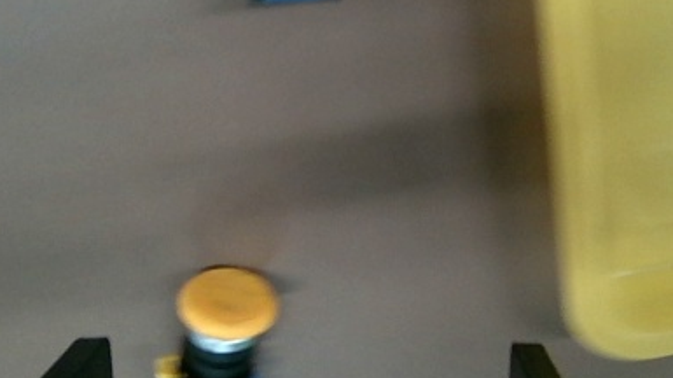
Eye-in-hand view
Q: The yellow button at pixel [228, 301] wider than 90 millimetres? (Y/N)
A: N
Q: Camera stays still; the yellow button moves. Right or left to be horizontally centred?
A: Right
